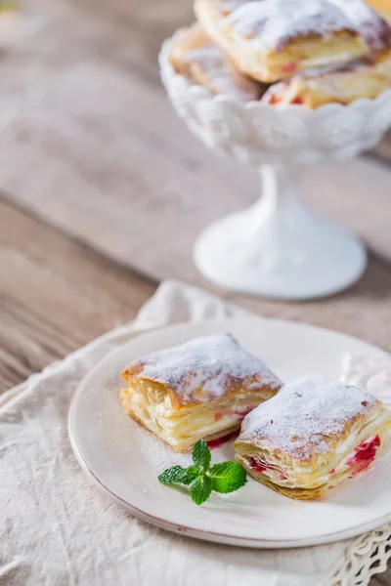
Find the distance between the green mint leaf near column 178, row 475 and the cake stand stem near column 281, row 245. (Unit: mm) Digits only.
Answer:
293
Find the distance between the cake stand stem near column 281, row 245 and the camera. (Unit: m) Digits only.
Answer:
0.930
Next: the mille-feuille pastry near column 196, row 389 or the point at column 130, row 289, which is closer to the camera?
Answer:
mille-feuille pastry near column 196, row 389
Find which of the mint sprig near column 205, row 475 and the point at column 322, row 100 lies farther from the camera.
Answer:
point at column 322, row 100
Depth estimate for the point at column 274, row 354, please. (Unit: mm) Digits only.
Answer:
781
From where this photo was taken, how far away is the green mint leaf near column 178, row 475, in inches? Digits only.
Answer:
26.6
